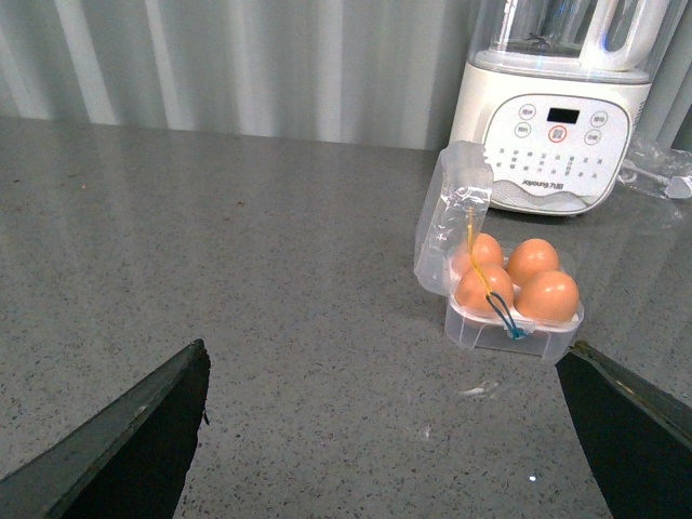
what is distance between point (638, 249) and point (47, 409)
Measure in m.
0.581 m.
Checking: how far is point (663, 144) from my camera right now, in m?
0.714 m.
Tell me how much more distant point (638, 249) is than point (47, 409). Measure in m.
0.228 m.
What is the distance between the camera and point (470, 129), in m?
0.513 m.
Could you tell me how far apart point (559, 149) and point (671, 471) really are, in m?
0.474 m.
